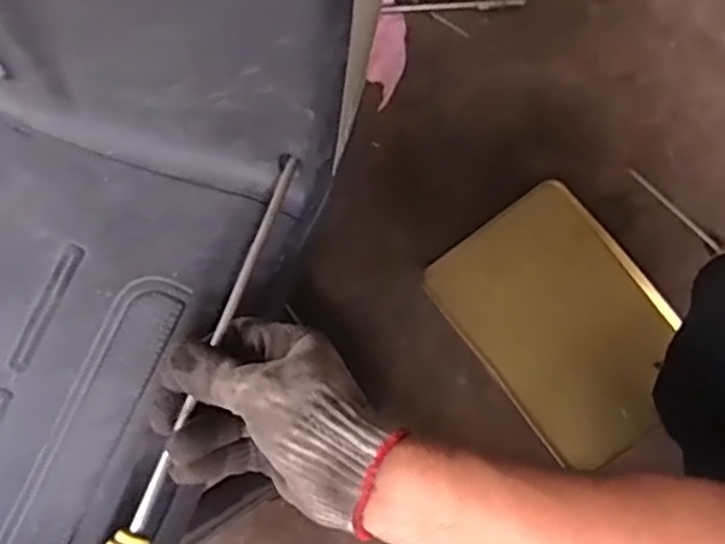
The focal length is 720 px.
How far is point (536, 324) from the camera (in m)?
0.809
